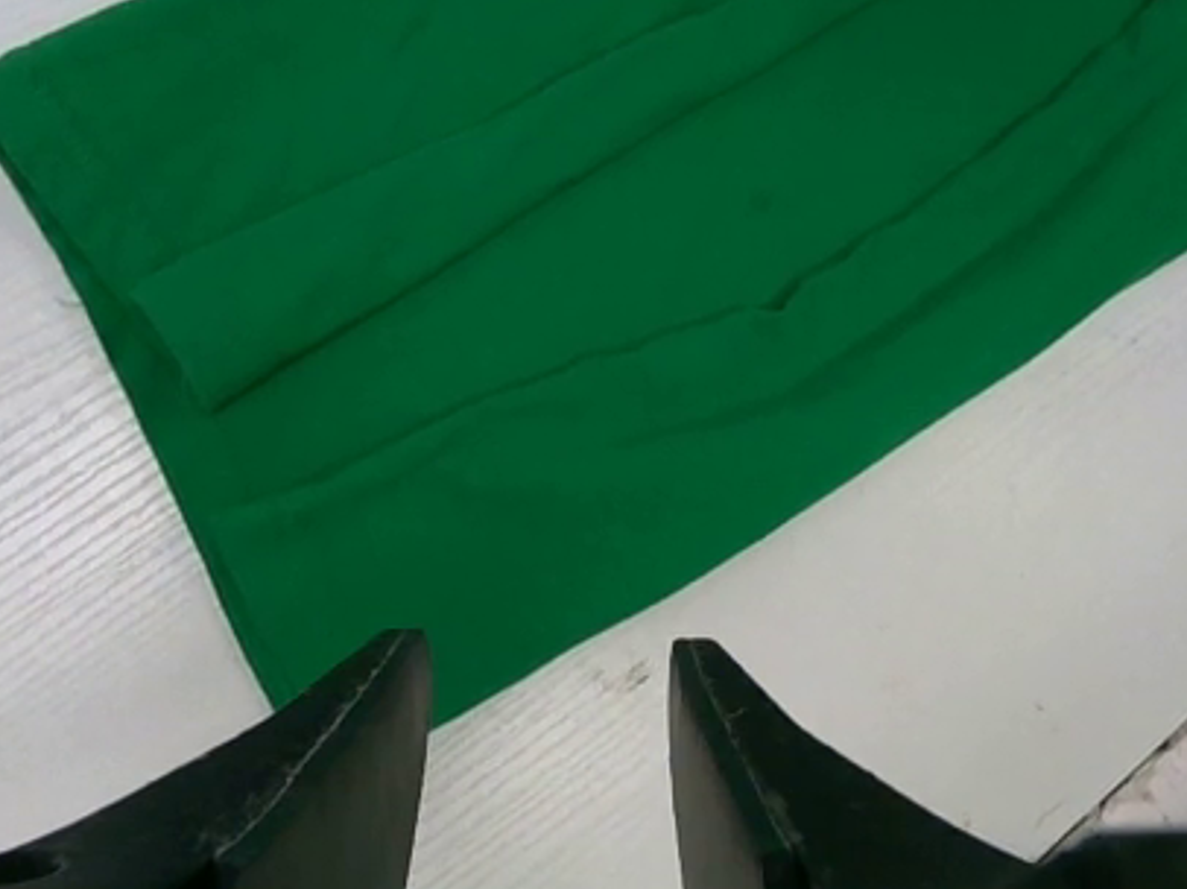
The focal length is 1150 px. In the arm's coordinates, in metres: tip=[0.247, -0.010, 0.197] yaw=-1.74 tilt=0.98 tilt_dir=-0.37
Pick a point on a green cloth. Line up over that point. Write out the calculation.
Green cloth: at (554, 203)
Spot straight below the gripper: (392, 633)
Offset right in the picture: about 0.044 m
Offset up in the picture: about 0.126 m
Picture right, in the arm's axes = (cos(yaw), sin(yaw)) = (cos(-1.74), sin(-1.74)) = (-0.168, -0.986)
Picture up, in the arm's axes = (-sin(yaw), cos(yaw)) = (0.986, -0.168)
Move = offset right * picture right + offset up * picture up = 0.044 * (-0.168, -0.986) + 0.126 * (0.986, -0.168) = (0.117, -0.065) m
Target = tip + move = (0.247, -0.010) + (0.117, -0.065) = (0.364, -0.075) m
Distance to move = sqrt(0.117^2 + (-0.065)^2) = 0.134 m
Lined up before the move (within 0.02 m)? 0.134 >= 0.02, so no
